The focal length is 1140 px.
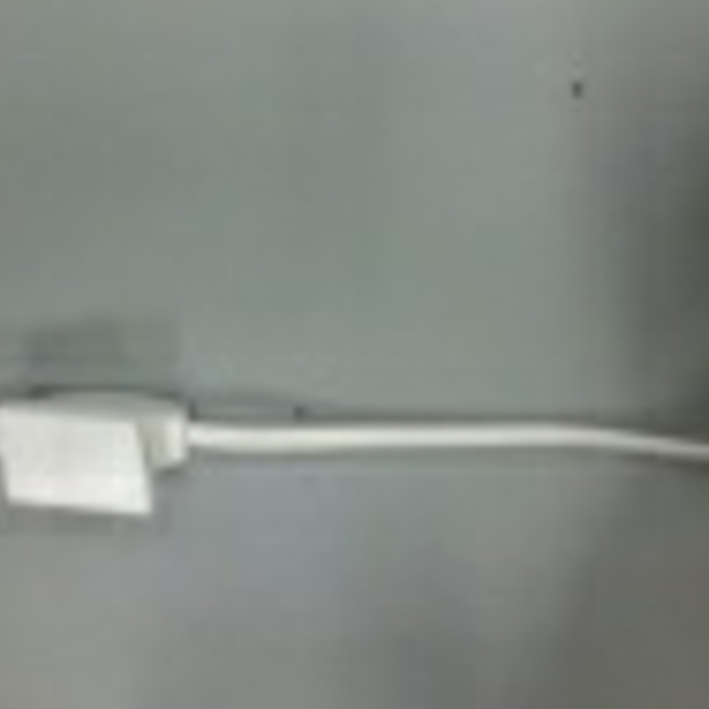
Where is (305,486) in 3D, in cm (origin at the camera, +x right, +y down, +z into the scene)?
(-1.5, 4.1, 35.7)

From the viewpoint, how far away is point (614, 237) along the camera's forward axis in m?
0.33

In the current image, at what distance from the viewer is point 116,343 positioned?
0.34 metres

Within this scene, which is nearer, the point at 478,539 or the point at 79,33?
the point at 79,33

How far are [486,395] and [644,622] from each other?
0.10 meters

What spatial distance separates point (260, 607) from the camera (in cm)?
37.4

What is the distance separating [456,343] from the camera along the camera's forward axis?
0.34 metres

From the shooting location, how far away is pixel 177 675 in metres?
0.38

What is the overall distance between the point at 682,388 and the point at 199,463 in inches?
5.84

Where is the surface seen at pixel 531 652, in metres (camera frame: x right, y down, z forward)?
(0.059, 0.099, 0.379)

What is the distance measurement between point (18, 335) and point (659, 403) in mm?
191

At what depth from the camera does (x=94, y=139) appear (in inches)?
12.49

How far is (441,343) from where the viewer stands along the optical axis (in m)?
0.34

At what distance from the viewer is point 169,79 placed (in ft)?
1.02

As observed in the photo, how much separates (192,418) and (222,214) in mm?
63

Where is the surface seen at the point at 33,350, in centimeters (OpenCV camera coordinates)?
(-9.5, -0.1, 33.9)

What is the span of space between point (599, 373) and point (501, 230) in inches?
2.12

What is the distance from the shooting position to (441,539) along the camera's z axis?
0.36m

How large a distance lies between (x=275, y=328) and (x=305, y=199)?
1.56 inches

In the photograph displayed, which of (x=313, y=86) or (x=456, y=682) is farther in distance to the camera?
(x=456, y=682)

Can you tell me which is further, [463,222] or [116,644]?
[116,644]
